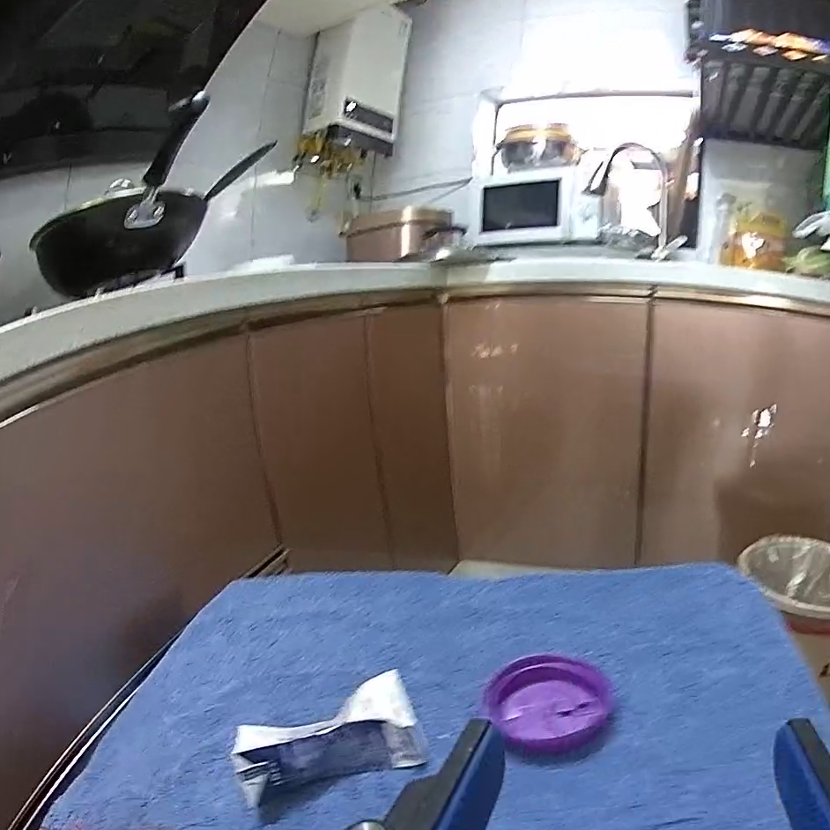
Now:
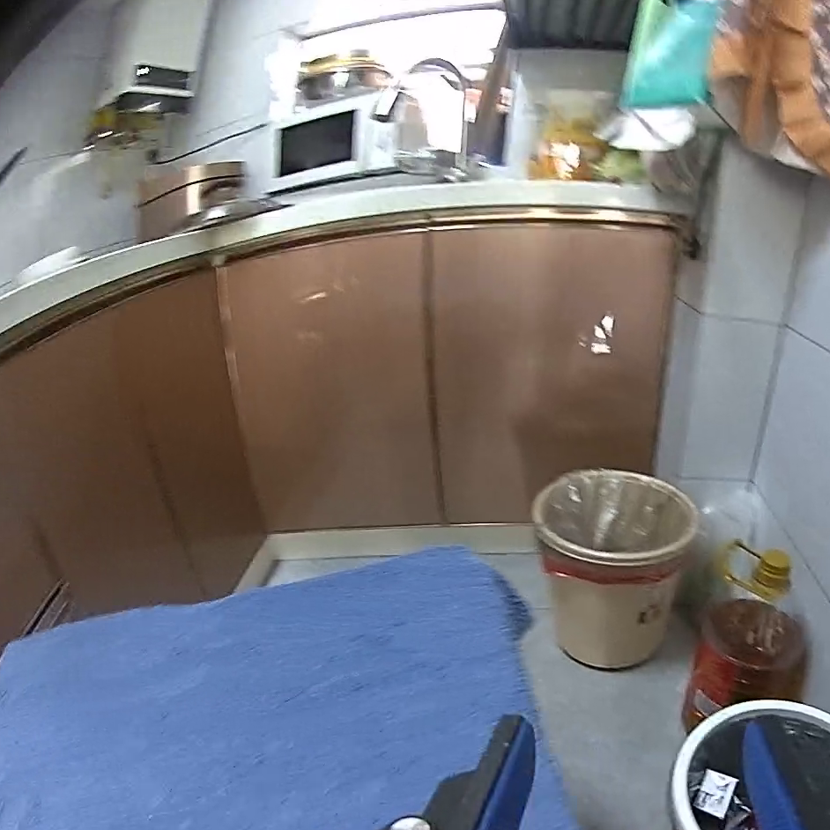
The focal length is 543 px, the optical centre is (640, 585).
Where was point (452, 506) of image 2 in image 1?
[648, 557]
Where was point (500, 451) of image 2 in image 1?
[697, 512]
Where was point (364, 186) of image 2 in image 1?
[573, 253]
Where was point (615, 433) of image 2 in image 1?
[802, 508]
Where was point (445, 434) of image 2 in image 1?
[649, 490]
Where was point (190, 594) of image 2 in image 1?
hidden
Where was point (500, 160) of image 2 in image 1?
[693, 244]
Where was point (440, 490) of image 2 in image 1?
[639, 542]
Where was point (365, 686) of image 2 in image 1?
[672, 653]
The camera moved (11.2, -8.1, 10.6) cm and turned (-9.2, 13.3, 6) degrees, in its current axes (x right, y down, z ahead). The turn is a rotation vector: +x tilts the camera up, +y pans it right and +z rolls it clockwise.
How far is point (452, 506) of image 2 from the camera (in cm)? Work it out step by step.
Match in image 1: (648, 557)
Lens distortion: too large to triangulate
Depth ≈ 113.1 cm
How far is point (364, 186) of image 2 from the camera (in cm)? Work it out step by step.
Match in image 1: (573, 253)
Lens distortion: too large to triangulate
Depth ≈ 102.1 cm
